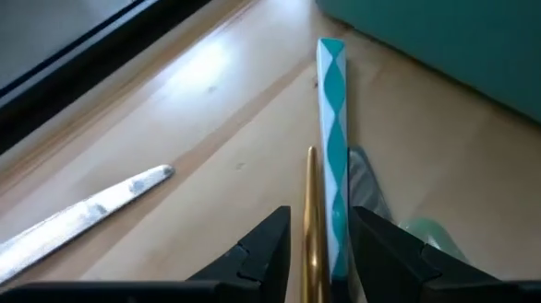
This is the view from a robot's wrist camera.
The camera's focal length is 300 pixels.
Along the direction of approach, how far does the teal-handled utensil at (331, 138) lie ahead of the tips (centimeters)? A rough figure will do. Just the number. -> 3
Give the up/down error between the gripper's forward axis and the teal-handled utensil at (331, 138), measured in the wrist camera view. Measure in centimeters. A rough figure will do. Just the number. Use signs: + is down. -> -2
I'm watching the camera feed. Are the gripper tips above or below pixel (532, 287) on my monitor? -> above
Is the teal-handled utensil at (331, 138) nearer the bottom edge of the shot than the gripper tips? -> no
